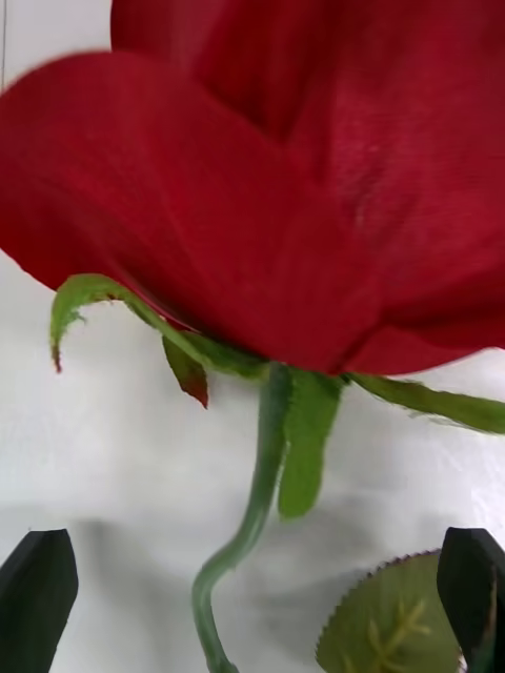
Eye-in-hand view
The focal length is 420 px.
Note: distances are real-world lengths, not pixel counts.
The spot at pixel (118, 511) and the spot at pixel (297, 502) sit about 5.2 cm from each other.
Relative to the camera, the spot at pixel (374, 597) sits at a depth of 12.1 cm.
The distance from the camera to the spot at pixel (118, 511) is 11.9 cm.
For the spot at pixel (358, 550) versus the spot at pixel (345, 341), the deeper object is the spot at pixel (358, 550).
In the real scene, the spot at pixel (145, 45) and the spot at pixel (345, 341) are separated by 7.8 cm, point to point.
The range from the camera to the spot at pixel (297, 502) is 11.8 cm.
